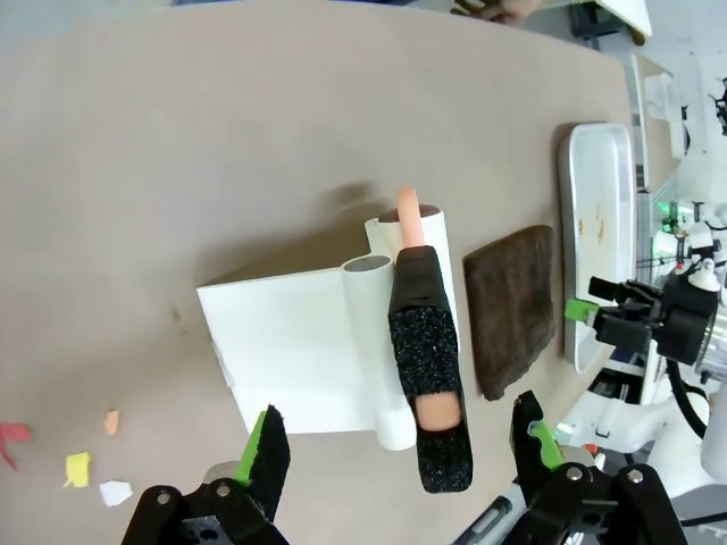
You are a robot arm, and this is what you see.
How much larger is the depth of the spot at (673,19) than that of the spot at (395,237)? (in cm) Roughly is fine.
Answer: 193 centimeters
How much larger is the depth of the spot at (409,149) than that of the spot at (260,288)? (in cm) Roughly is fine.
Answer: 9 centimeters
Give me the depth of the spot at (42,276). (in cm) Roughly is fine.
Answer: 16 centimeters
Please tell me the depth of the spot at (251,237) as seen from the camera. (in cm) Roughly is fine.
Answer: 24 centimeters
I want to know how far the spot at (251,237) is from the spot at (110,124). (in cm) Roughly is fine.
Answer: 11 centimeters
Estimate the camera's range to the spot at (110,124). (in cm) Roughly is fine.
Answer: 17 centimeters
